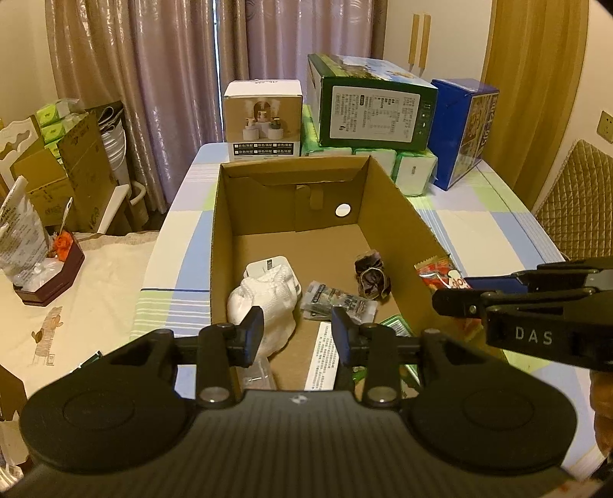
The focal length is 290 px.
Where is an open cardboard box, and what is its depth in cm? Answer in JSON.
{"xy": [291, 165], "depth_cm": 37.2}
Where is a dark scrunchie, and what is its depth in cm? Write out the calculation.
Location: (372, 276)
Edges: (368, 253), (376, 300)
Apparent span = √((376 - 368)² + (300 - 253)²) = 48 px
Real span ≈ 6.1 cm
Depth = focal length × real span / apparent span = 290 × 6.1 / 48 = 36.9 cm
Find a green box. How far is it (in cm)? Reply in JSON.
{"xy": [372, 111], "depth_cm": 42.2}
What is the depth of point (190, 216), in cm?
47.9
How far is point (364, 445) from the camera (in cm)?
4.4
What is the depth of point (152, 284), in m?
0.37
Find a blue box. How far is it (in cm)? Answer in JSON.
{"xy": [464, 130], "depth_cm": 46.2}
